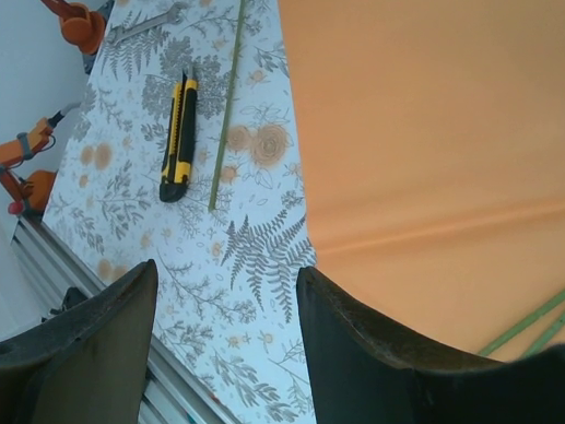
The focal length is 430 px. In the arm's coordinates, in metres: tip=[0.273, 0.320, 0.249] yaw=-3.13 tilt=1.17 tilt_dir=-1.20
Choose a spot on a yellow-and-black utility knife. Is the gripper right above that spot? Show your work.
Yellow-and-black utility knife: at (176, 172)
Spot straight below the gripper: (422, 284)
Gap right in the picture: about -0.249 m
Gap up in the picture: about 0.127 m
Picture right, in the arm's axes = (cos(yaw), sin(yaw)) = (cos(-3.13), sin(-3.13)) = (-1.000, -0.012)
Picture up, in the arm's axes = (-sin(yaw), cos(yaw)) = (0.012, -1.000)
Move = gap right * picture right + gap up * picture up = -0.249 * (-1.000, -0.012) + 0.127 * (0.012, -1.000) = (0.251, -0.124) m
New position = tip + move = (0.273, 0.320) + (0.251, -0.124) = (0.524, 0.196) m
Length of the move = sqrt(0.251^2 + (-0.124)^2) = 0.280 m
Lined up (within 0.02 m)? 0.280 >= 0.02, so no
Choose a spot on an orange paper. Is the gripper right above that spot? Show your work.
Orange paper: at (433, 67)
Spot straight below the gripper: (422, 284)
Gap right in the picture: about 0.021 m
Gap up in the picture: about 0.171 m
Picture right, in the arm's axes = (cos(yaw), sin(yaw)) = (cos(-3.13), sin(-3.13)) = (-1.000, -0.012)
Picture up, in the arm's axes = (-sin(yaw), cos(yaw)) = (0.012, -1.000)
Move = gap right * picture right + gap up * picture up = 0.021 * (-1.000, -0.012) + 0.171 * (0.012, -1.000) = (-0.019, -0.171) m
New position = tip + move = (0.273, 0.320) + (-0.019, -0.171) = (0.254, 0.149) m
Length of the move = sqrt((-0.019)^2 + (-0.171)^2) = 0.172 m
Lined up (within 0.02 m)? 0.172 >= 0.02, so no
